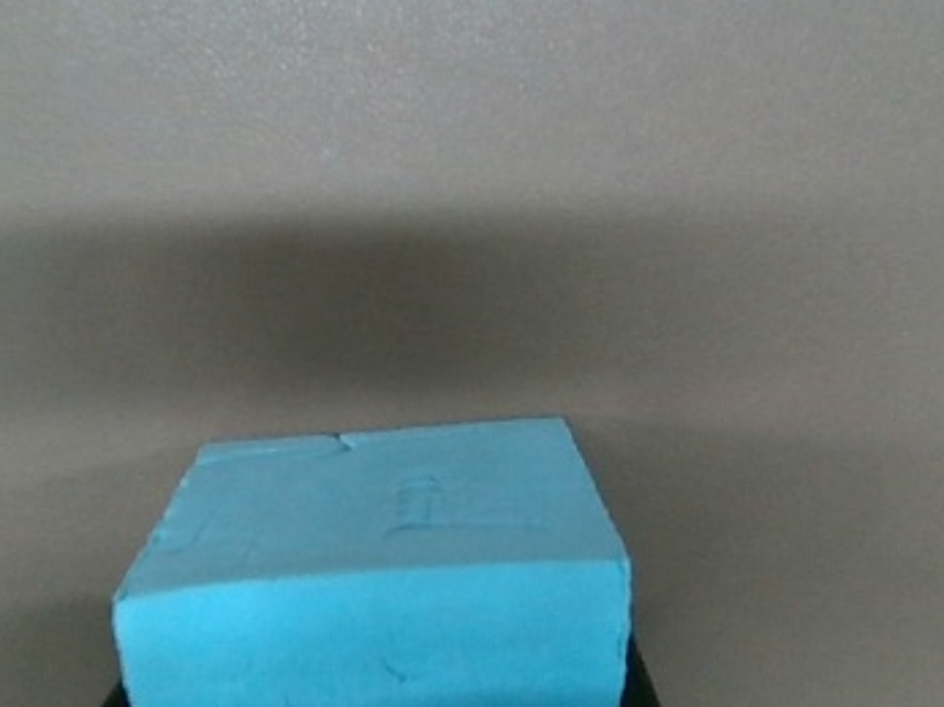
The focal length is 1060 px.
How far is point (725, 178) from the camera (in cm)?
17.7
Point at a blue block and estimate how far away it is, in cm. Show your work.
Location: (371, 624)
Opposite edges: (123, 670), (624, 670)
Apparent size = 624 - 123 = 501 px
True size: about 6.0 cm
Depth = focal length * true size / apparent size = 1060 * 6.0 / 501 = 12.7 cm
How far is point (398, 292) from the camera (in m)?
0.175
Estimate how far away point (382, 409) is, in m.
0.179
